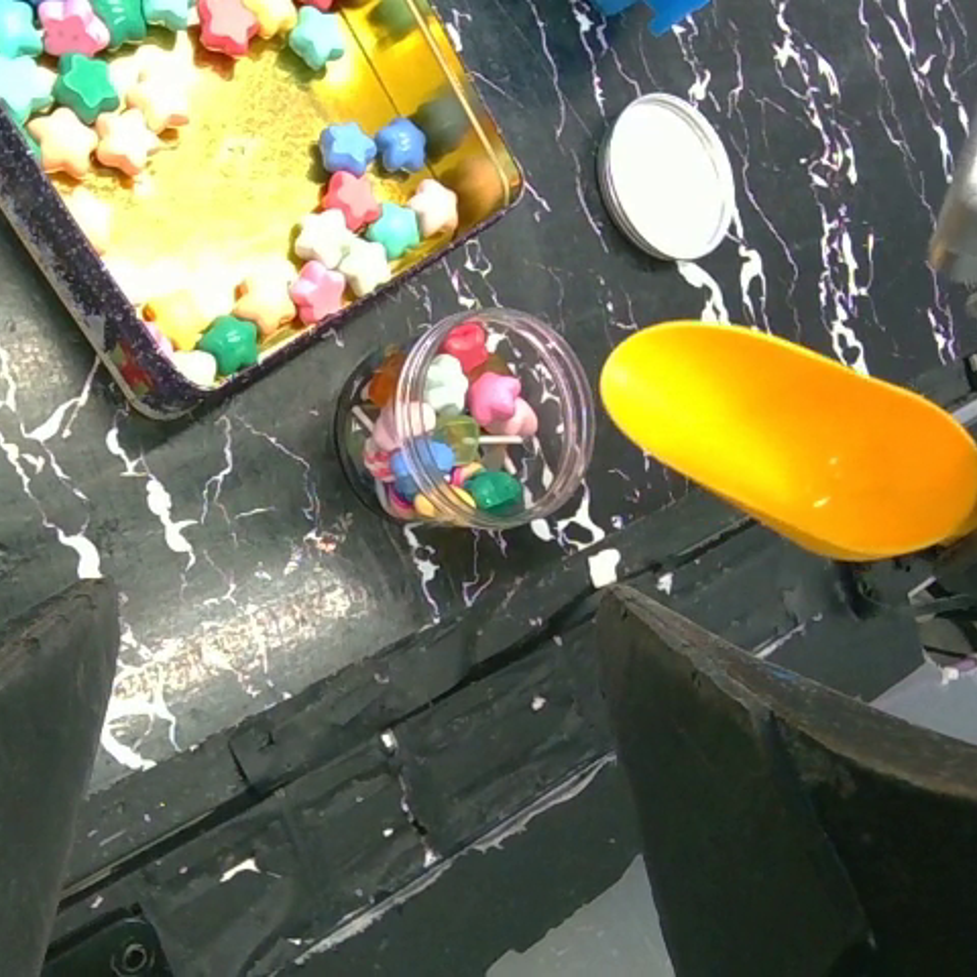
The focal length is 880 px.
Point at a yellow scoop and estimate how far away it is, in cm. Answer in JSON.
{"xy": [829, 452], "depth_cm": 30.5}
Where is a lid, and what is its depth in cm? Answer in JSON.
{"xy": [666, 182], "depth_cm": 45.3}
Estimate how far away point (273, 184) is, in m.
0.353
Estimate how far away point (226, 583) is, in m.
0.338
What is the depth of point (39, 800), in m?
0.114
